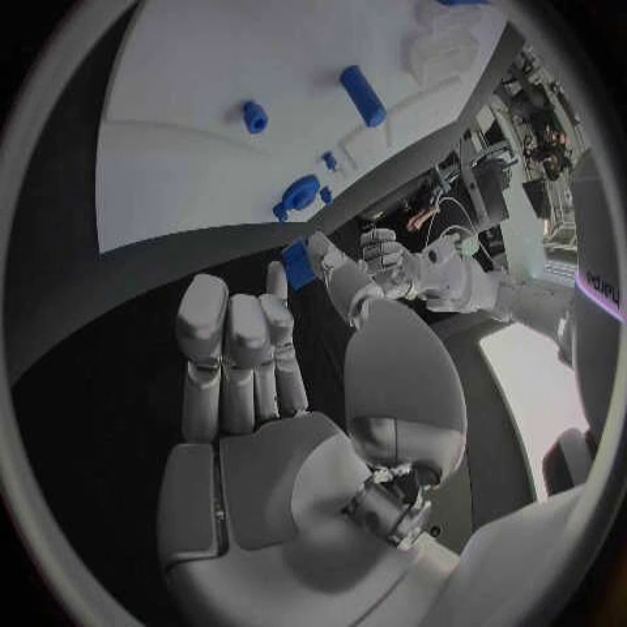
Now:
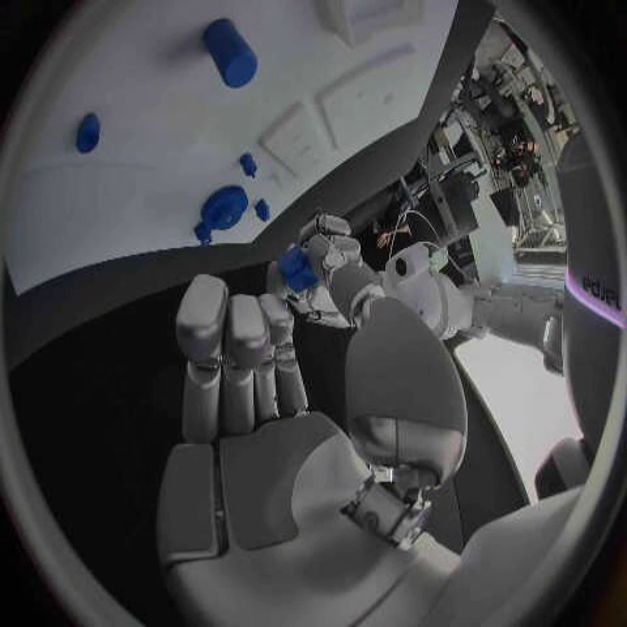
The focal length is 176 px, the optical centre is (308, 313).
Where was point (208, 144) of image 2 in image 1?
[307, 142]
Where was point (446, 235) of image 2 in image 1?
[477, 223]
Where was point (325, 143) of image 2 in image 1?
[384, 144]
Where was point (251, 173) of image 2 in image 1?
[332, 167]
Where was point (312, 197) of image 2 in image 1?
[361, 184]
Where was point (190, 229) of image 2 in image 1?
[270, 208]
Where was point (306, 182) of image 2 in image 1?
[361, 172]
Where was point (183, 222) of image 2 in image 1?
[266, 202]
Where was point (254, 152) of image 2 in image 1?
[334, 151]
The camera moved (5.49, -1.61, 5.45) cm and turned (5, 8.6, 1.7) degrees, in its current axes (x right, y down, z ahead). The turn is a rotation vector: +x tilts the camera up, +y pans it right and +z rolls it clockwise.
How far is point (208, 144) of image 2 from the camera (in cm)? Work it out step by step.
In image 1: (307, 142)
Lens distortion: too large to triangulate
Depth ≈ 10.6 cm
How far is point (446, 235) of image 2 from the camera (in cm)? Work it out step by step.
In image 1: (477, 223)
Lens distortion: too large to triangulate
Depth ≈ 97.5 cm
